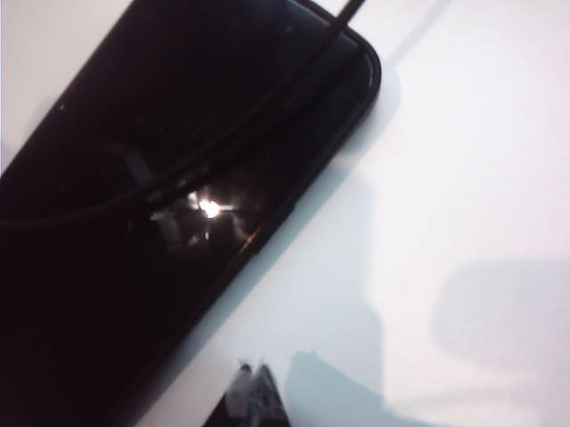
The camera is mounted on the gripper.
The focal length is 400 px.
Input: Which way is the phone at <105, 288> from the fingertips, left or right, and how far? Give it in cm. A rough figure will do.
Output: About 5 centimetres left.
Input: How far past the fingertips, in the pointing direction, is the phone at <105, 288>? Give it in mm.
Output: Estimated 31 millimetres.
